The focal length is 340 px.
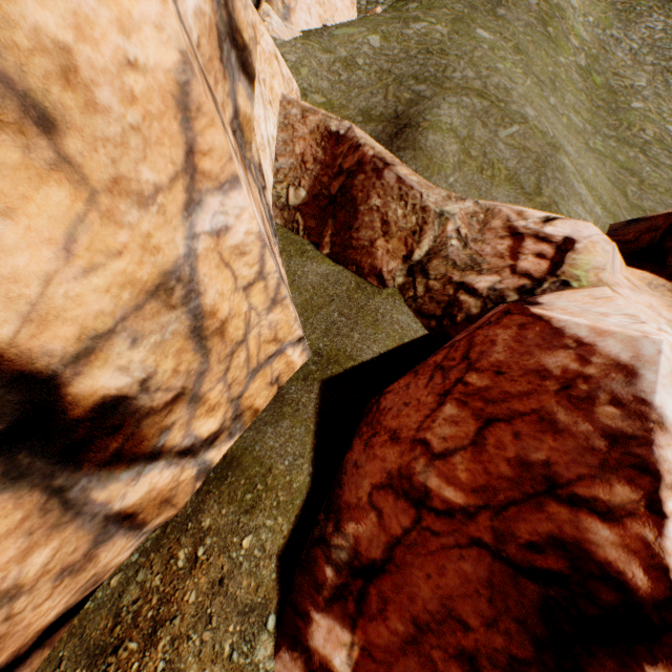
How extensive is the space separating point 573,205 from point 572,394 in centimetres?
1131

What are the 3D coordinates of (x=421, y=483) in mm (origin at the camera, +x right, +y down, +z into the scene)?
(1296, 2235, 5090)

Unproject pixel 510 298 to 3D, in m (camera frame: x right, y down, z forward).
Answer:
(4.31, -0.92, 8.29)

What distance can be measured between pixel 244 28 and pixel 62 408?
6269 millimetres

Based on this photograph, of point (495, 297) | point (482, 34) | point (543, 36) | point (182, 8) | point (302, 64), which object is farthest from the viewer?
point (543, 36)

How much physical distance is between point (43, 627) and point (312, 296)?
8225 mm

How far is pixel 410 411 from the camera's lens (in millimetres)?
6184

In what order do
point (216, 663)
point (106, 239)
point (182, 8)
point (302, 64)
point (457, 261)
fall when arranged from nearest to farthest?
point (106, 239)
point (182, 8)
point (216, 663)
point (457, 261)
point (302, 64)

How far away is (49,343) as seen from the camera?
3.19m

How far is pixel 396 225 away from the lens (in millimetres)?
9977

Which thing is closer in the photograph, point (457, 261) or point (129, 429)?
point (129, 429)

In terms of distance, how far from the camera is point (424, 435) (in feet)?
18.1

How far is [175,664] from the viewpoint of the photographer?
473cm

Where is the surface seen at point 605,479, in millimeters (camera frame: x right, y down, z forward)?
(3078, 1638, 3840)

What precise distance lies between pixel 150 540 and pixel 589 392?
24.9 feet

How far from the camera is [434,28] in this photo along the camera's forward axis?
19094mm

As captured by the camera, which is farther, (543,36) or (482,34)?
(543,36)

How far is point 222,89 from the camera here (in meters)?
5.26

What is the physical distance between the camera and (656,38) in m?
28.7

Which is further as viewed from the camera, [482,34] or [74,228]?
[482,34]

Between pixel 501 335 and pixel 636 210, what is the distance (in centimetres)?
1472

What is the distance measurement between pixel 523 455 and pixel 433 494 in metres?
1.37

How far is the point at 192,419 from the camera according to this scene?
5656 mm
